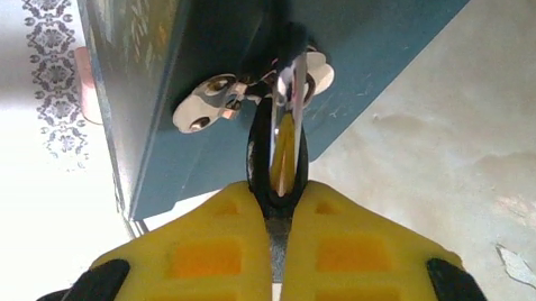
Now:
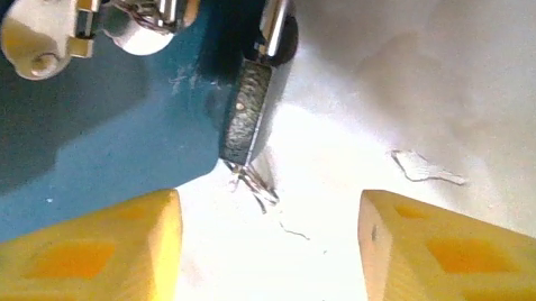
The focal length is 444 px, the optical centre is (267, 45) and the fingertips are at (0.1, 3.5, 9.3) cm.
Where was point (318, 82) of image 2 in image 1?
[438, 151]
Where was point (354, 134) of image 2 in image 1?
[463, 210]
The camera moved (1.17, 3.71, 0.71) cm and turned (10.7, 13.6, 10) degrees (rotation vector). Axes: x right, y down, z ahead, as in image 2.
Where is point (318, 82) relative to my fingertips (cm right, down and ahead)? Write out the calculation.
In image 1: (438, 151)
Lens distortion: small
Without the rotation = (438, 151) rotated by (-10.7, -13.6, -10) degrees = (354, 210)
Parallax in y = 210 - 82 = 128 px
Pixels from centre = 210 - 45 = 165 px
Depth = (focal length × move down - pixels from centre × move ahead) / parallax = (444 × 3.71 - 165 × 0.71) / 128 = (1647.24 - 117.15) / 128 = 1530.09 / 128 = 12.0 cm
Right of the camera = (x - centre x) × depth / focal length = (318 - 267) × 12.0 / 444 = 1.4 cm
Down from the camera = (y - centre y) × depth / focal length = (82 - 45) × 12.0 / 444 = 1.0 cm
Offset = (right, down, depth) - fingertips = (1.4, 1.0, 12.0) - (0.1, 3.5, 9.3) = (1.3, -2.5, 2.7) cm
Between the fingers? no
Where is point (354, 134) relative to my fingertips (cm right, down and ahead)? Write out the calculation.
In image 1: (463, 210)
Lens distortion: small
Without the rotation = (463, 210) rotated by (-10.7, -13.6, -10) degrees = (390, 265)
Parallax in y = 265 - 134 = 131 px
Pixels from centre = 265 - 45 = 220 px
Depth = (focal length × move down - pixels from centre × move ahead) / parallax = (444 × 3.71 - 220 × 0.71) / 131 = (1647.24 - 156.2) / 131 = 1491.04 / 131 = 11.4 cm
Right of the camera = (x - centre x) × depth / focal length = (354 - 267) × 11.4 / 444 = 2.2 cm
Down from the camera = (y - centre y) × depth / focal length = (134 - 45) × 11.4 / 444 = 2.3 cm
Offset = (right, down, depth) - fingertips = (2.2, 2.3, 11.4) - (0.1, 3.5, 9.3) = (2.1, -1.2, 2.1) cm
Between the fingers? no
